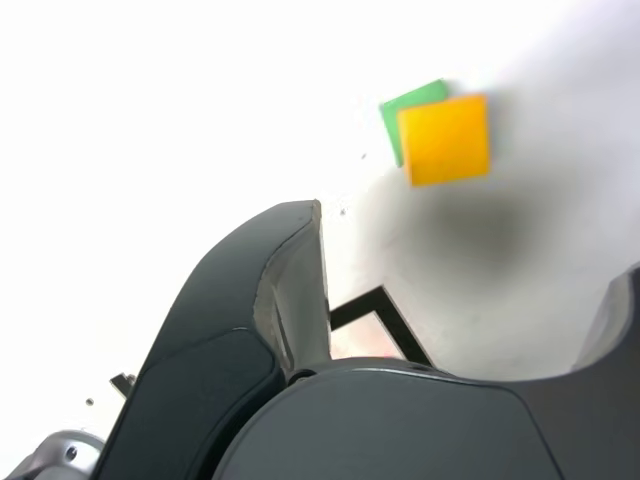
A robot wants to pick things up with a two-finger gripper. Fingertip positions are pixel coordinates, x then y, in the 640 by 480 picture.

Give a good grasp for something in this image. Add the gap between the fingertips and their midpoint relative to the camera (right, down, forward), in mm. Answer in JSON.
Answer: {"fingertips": [[372, 145], [492, 115]], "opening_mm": 73, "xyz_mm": [70, -67, 240]}

